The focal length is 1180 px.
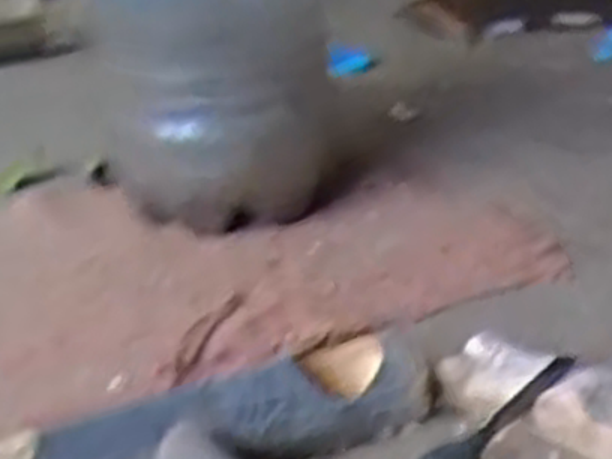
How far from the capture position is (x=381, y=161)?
1.226 metres

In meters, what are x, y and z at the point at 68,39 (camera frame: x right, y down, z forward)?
(-0.382, -0.305, 1.905)

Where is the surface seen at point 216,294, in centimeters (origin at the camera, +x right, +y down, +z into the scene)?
(-7.7, 5.6, 102.9)

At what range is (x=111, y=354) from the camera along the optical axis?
0.919 metres

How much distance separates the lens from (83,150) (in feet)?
4.665

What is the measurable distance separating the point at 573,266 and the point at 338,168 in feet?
0.905

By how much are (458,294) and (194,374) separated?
0.238 meters

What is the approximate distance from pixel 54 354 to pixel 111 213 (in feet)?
0.835

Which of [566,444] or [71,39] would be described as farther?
[71,39]

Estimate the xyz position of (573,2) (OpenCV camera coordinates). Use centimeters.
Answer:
(38.5, -32.7, 168.7)

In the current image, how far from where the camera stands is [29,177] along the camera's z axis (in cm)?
132.7

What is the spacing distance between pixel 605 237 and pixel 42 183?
0.610 metres

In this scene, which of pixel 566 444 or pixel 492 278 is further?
pixel 492 278

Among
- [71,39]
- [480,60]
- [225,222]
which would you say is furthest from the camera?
[71,39]

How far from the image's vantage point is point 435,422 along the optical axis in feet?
2.778

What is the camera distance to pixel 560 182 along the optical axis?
1200mm

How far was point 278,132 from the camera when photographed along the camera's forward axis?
3.764 feet

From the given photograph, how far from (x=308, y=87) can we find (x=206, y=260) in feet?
0.798

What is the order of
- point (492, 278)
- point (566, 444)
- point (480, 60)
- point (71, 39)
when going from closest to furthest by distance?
point (566, 444) → point (492, 278) → point (480, 60) → point (71, 39)

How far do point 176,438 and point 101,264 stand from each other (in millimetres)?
373

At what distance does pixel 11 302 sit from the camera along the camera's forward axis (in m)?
1.041

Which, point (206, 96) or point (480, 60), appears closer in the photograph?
point (206, 96)

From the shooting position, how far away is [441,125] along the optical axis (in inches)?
53.06
